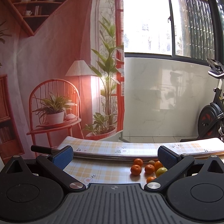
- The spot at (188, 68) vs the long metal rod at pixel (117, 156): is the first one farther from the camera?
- yes
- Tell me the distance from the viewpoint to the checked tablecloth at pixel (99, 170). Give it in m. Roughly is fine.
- 0.46 m
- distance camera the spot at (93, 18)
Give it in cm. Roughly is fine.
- 89 cm
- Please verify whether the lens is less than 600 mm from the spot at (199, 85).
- no
